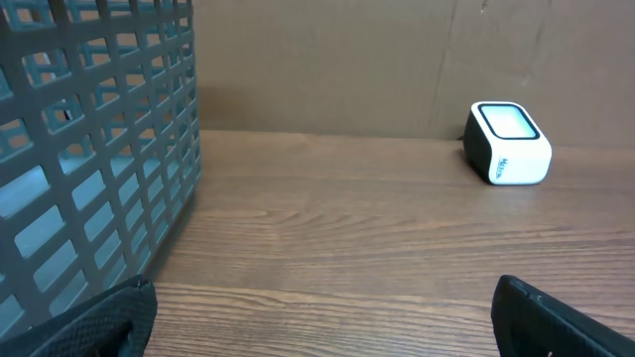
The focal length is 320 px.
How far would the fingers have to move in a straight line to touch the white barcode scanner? 44.8 cm
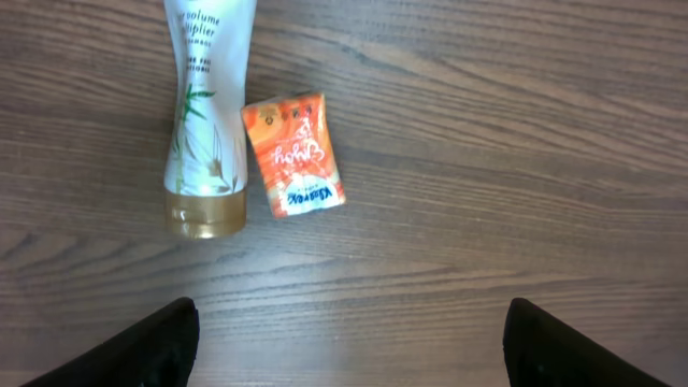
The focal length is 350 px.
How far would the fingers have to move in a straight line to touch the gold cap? 13.3 cm
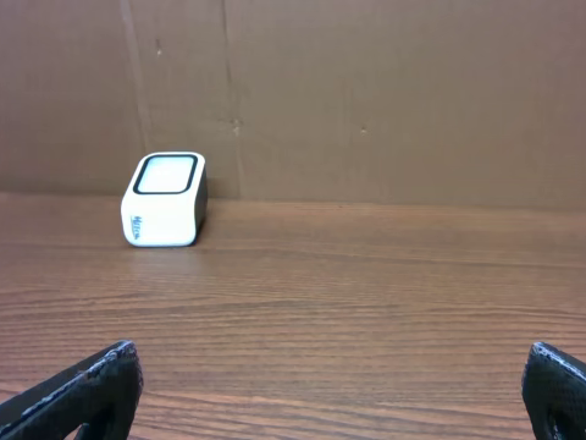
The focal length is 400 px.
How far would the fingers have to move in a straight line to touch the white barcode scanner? 44.7 cm
